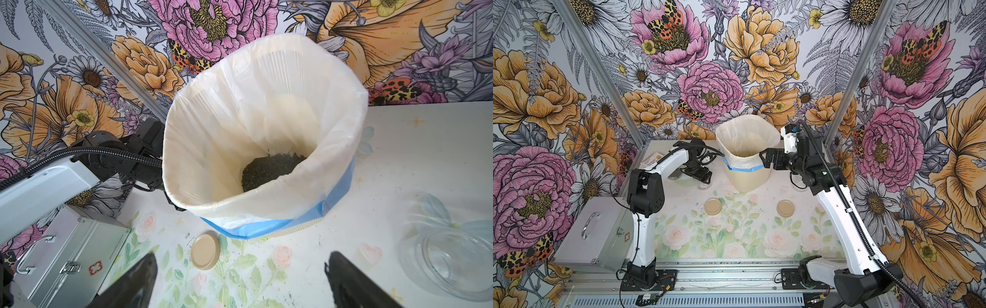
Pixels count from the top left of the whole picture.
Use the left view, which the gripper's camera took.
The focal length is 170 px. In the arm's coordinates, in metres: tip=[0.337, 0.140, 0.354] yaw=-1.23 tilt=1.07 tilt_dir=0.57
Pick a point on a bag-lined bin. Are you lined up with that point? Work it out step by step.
Bag-lined bin: at (202, 149)
Going straight down, the gripper lands at: (305, 273)
Error right in the image: about -0.137 m
Error up in the image: about 0.189 m
Image right, in the arm's axes = (cos(yaw), sin(yaw)) = (cos(-1.23), sin(-1.23)) = (0.334, -0.942)
Image up, in the arm's axes = (-sin(yaw), cos(yaw)) = (0.942, 0.334)
Move = error right * image right + error up * image up = -0.137 * (0.334, -0.942) + 0.189 * (0.942, 0.334) = (0.132, 0.192) m
Target = tip + move = (0.337, 0.140) + (0.132, 0.192) = (0.469, 0.332) m
Length of the move = sqrt(0.132^2 + 0.192^2) = 0.233 m
Lined up (within 0.02 m)? 0.233 >= 0.02, so no
